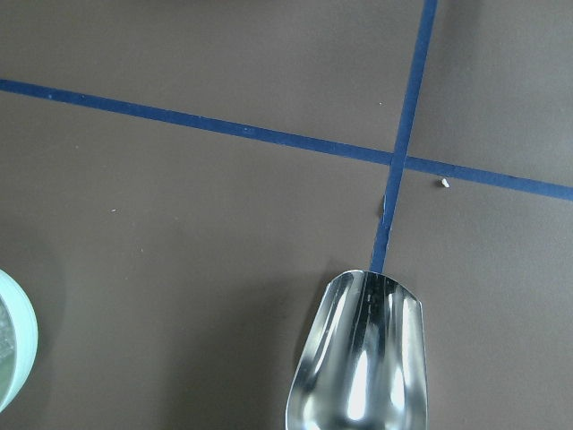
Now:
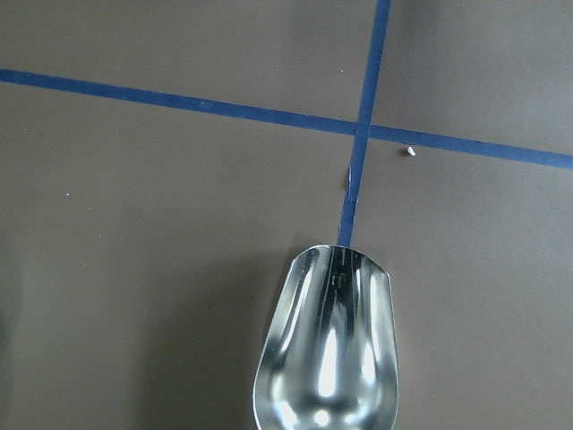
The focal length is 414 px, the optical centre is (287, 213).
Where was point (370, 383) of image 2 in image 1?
[399, 409]
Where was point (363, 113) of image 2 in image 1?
[399, 144]
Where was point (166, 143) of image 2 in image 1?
[209, 166]
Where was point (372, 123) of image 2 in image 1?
[408, 154]
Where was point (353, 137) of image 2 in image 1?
[388, 167]
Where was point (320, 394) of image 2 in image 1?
[350, 417]
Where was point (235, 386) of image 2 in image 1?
[265, 404]
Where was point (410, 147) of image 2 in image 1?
[444, 179]
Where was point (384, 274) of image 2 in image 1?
[416, 302]
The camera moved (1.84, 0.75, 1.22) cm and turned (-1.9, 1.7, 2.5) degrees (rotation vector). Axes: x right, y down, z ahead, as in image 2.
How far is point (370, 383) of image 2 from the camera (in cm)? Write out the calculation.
In image 1: (399, 409)
Lens distortion: small
With the camera's turn undone = (399, 409) rotated by (1.9, -1.7, -2.5) degrees = (392, 386)
Disparity in x = 392 - 370 = 22 px
Pixels from centre = 392 - 287 = 105 px
Depth = (focal length * move right - pixels from centre * move ahead) / disparity = (414 * 1.84 - 105 * 1.22) / 22 = (761.76 - 128.1) / 22 = 633.66 / 22 = 28.8 cm
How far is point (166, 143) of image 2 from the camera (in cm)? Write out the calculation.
In image 1: (209, 166)
Lens distortion: small
With the camera's turn undone = (209, 166) rotated by (1.9, -1.7, -2.5) degrees = (194, 155)
Disparity in x = 194 - 166 = 28 px
Pixels from centre = 194 - 287 = -93 px
Depth = (focal length * move right - pixels from centre * move ahead) / disparity = (414 * 1.84 - (-93) * 1.22) / 28 = (761.76 - (-113.46)) / 28 = 875.22 / 28 = 31.3 cm
